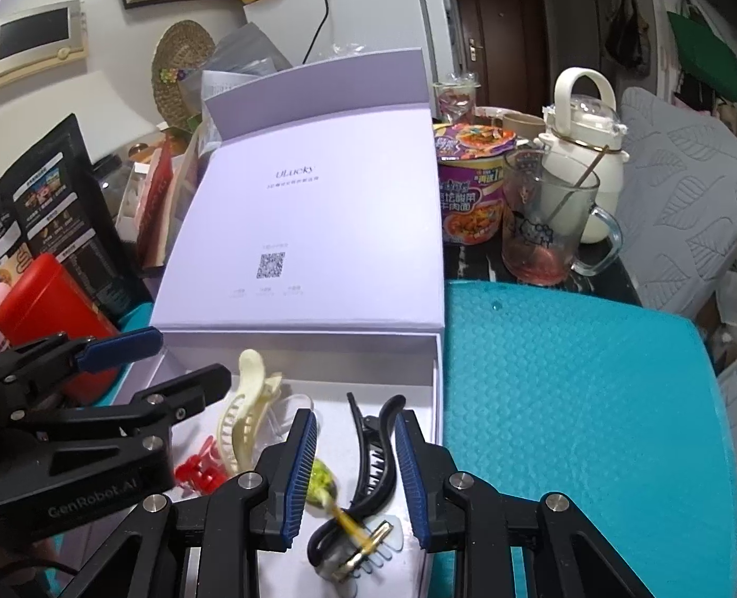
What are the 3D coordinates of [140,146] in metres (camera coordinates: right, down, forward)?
(-0.357, -0.258, 0.381)

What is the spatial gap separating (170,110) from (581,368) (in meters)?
0.63

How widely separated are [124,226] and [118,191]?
0.408 ft

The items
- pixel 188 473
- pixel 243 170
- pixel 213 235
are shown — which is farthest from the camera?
pixel 243 170

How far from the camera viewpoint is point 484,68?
2629 millimetres

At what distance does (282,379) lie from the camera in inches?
8.92

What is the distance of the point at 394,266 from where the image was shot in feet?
0.62

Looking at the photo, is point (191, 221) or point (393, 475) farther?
point (191, 221)

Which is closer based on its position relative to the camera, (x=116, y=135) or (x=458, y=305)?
(x=458, y=305)

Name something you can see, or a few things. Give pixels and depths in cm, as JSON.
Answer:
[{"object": "yellow lollipop", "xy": [323, 481], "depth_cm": 15.9}]

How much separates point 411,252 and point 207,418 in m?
0.19

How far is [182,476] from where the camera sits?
15.5cm

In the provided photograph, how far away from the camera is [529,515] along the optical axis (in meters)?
0.06

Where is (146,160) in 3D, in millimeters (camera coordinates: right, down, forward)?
(-341, -229, 388)

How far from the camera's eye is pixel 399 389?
20.8 cm

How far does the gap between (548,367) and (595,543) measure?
172 mm

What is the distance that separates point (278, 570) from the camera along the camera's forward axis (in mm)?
130

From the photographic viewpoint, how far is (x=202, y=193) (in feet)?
0.87
